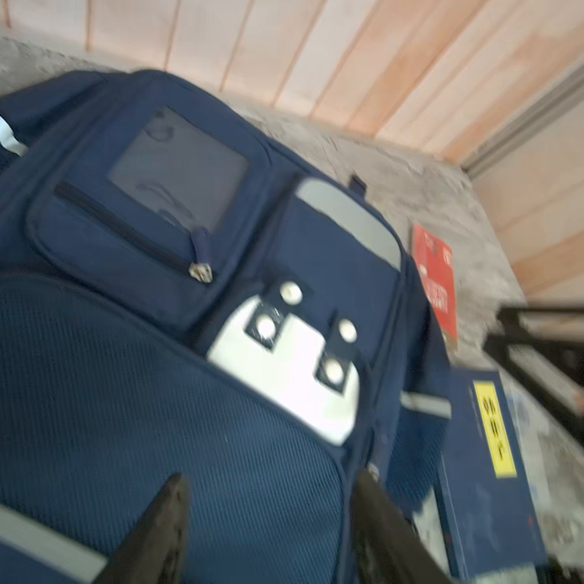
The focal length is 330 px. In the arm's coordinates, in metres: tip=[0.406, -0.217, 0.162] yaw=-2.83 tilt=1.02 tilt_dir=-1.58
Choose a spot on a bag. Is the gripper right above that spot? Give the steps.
Bag: at (125, 305)
Where the gripper would land: (178, 486)
Error right in the image: about -0.041 m
Error up in the image: about 0.087 m
Image right, in the arm's axes = (cos(yaw), sin(yaw)) = (cos(-2.83), sin(-2.83)) = (-0.952, -0.307)
Image up, in the arm's axes = (-sin(yaw), cos(yaw)) = (0.307, -0.952)
Move = error right * image right + error up * image up = -0.041 * (-0.952, -0.307) + 0.087 * (0.307, -0.952) = (0.066, -0.070) m
Goal = tip + move = (0.406, -0.217) + (0.066, -0.070) = (0.472, -0.287) m
Distance to move = sqrt(0.066^2 + (-0.070)^2) = 0.096 m
Lined up (within 0.02 m)? 0.096 >= 0.02, so no
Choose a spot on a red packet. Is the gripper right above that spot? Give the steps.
Red packet: at (432, 253)
Where the gripper would land: (178, 486)
Error right in the image: about 0.336 m
Error up in the image: about 0.265 m
Image right, in the arm's axes = (cos(yaw), sin(yaw)) = (cos(-2.83), sin(-2.83)) = (-0.952, -0.307)
Image up, in the arm's axes = (-sin(yaw), cos(yaw)) = (0.307, -0.952)
Move = error right * image right + error up * image up = 0.336 * (-0.952, -0.307) + 0.265 * (0.307, -0.952) = (-0.239, -0.355) m
Goal = tip + move = (0.406, -0.217) + (-0.239, -0.355) = (0.167, -0.572) m
Distance to move = sqrt((-0.239)^2 + (-0.355)^2) = 0.428 m
Lined up (within 0.02 m)? 0.428 >= 0.02, so no
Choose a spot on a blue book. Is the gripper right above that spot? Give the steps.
Blue book: at (481, 489)
Where the gripper would land: (178, 486)
Error right in the image: about 0.326 m
Error up in the image: about -0.007 m
Image right, in the arm's axes = (cos(yaw), sin(yaw)) = (cos(-2.83), sin(-2.83)) = (-0.952, -0.307)
Image up, in the arm's axes = (-sin(yaw), cos(yaw)) = (0.307, -0.952)
Move = error right * image right + error up * image up = 0.326 * (-0.952, -0.307) + (-0.007) * (0.307, -0.952) = (-0.313, -0.093) m
Goal = tip + move = (0.406, -0.217) + (-0.313, -0.093) = (0.093, -0.310) m
Distance to move = sqrt((-0.313)^2 + (-0.093)^2) = 0.327 m
Lined up (within 0.02 m)? 0.327 >= 0.02, so no
